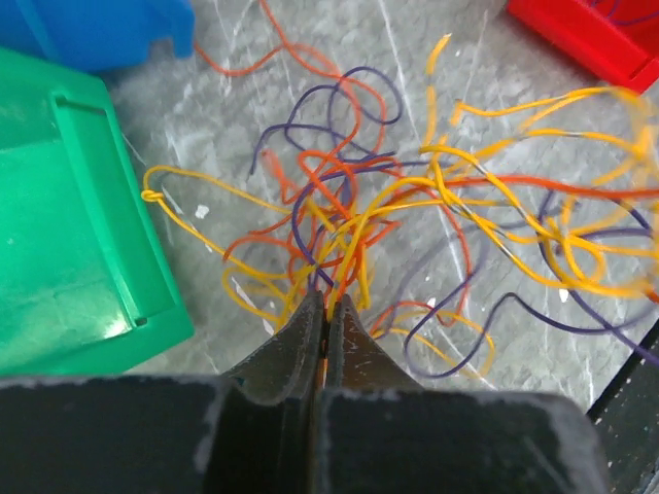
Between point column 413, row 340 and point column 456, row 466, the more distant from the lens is point column 413, row 340.
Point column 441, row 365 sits 0.265 metres from the camera.
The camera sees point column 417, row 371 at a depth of 0.260 metres.
